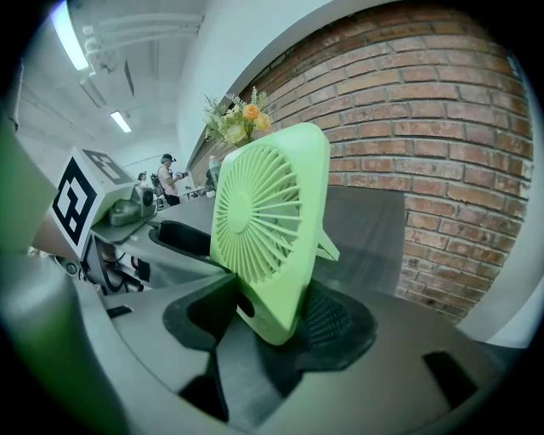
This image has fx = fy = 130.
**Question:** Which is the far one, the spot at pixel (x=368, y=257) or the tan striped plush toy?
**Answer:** not in view

